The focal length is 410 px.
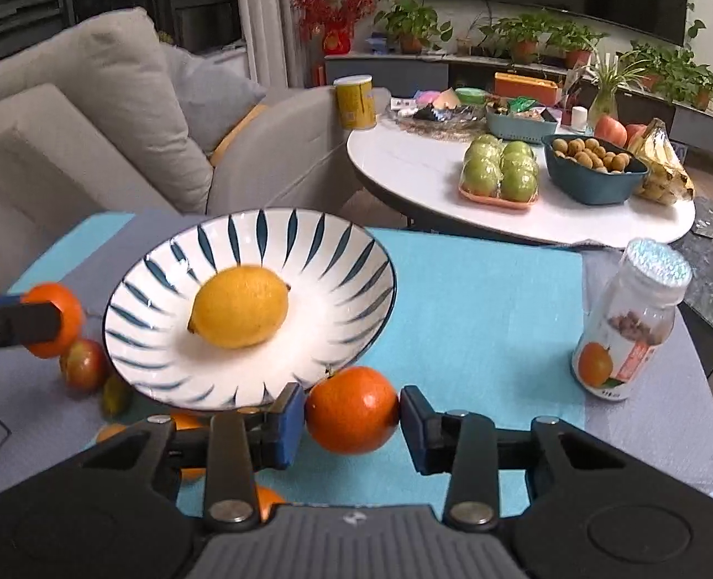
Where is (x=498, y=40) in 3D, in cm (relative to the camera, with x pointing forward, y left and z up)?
(190.7, -80.4, 140.2)

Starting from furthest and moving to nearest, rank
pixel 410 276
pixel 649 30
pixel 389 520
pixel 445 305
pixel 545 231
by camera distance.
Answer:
pixel 649 30, pixel 545 231, pixel 410 276, pixel 445 305, pixel 389 520

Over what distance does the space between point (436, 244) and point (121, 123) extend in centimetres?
46.2

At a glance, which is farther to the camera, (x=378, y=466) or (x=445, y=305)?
(x=445, y=305)

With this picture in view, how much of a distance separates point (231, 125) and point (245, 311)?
618 mm

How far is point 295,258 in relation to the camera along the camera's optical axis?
302 millimetres

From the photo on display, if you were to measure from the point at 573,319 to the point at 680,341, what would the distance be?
0.305 feet

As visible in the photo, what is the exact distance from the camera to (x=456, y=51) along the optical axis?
2.034 m

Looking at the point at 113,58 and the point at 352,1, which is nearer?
the point at 113,58

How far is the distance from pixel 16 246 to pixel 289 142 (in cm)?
86.1

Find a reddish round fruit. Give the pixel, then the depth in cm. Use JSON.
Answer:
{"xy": [83, 363], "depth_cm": 20.6}

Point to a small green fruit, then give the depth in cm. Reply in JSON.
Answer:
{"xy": [115, 394], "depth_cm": 20.3}

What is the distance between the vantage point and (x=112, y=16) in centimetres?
38.7

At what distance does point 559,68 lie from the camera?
185.3 cm

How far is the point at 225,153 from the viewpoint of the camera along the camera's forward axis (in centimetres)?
69.1

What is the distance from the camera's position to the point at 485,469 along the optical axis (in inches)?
2.72

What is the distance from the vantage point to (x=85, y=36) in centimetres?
37.5

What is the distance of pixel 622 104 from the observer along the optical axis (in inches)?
71.51

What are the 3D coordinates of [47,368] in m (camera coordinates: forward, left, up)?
(0.232, 0.224, -0.057)
